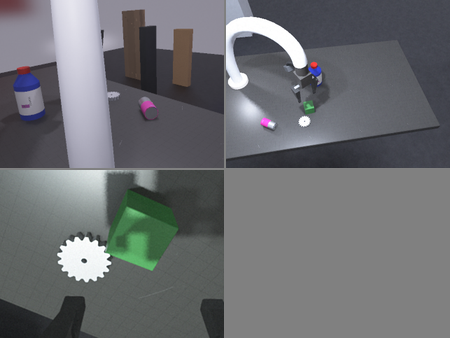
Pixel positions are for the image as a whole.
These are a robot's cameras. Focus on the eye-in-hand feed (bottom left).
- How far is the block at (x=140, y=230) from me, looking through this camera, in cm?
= 17.2
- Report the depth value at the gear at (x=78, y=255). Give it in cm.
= 22.5
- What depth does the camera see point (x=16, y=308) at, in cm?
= 143.7
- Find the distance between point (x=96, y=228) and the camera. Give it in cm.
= 22.0
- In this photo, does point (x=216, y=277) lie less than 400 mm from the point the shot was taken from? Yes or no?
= Yes
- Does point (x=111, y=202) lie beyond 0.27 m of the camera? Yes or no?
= No
